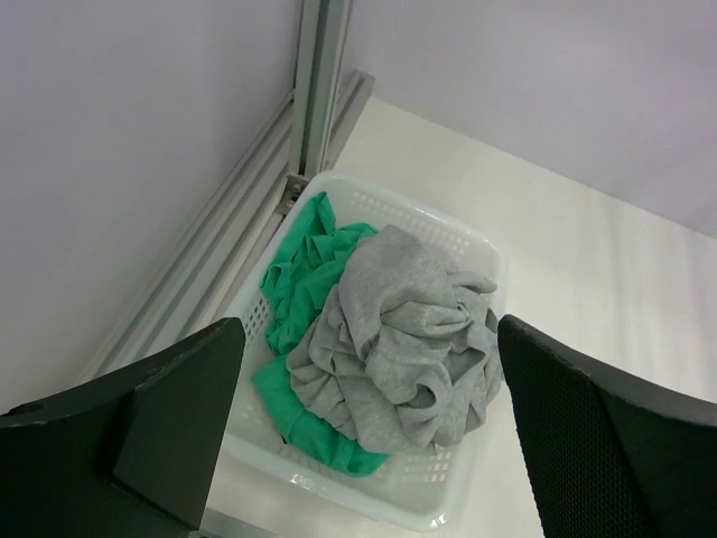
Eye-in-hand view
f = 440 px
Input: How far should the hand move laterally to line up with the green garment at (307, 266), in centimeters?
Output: 7 cm left.
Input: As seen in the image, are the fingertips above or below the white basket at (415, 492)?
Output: Above.
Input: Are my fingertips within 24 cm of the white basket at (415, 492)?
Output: No.
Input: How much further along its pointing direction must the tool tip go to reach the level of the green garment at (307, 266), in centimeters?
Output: 25 cm.
